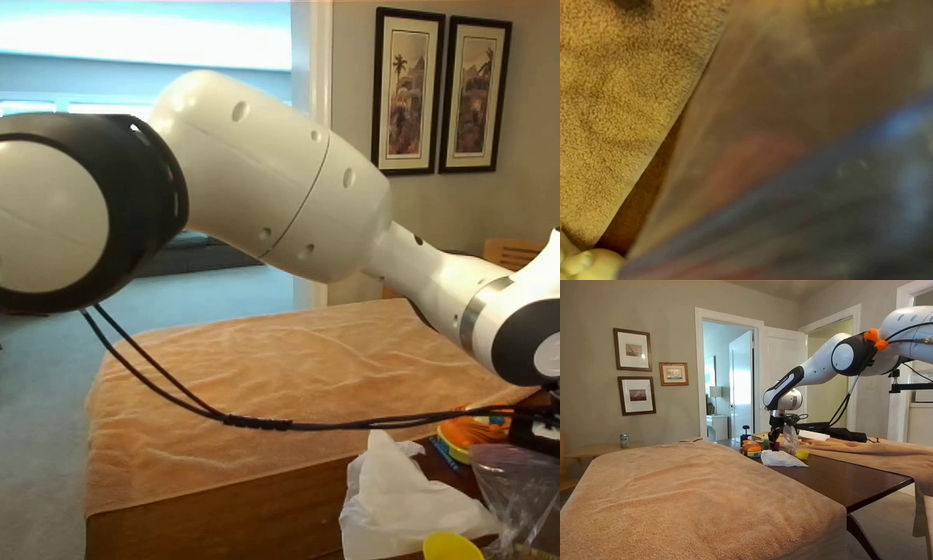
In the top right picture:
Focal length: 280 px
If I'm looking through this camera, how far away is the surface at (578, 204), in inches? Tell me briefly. The surface at (578, 204) lies at roughly 8.8 in from the camera.
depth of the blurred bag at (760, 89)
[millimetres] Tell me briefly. The z-distance from the camera to the blurred bag at (760, 89) is 157 mm.
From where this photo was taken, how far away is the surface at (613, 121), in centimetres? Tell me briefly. The z-distance from the camera to the surface at (613, 121) is 18.2 cm.
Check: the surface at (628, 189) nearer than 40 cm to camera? Yes
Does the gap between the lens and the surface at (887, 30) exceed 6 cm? Yes
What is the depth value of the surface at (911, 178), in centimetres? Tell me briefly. The surface at (911, 178) sits 16.9 cm from the camera.
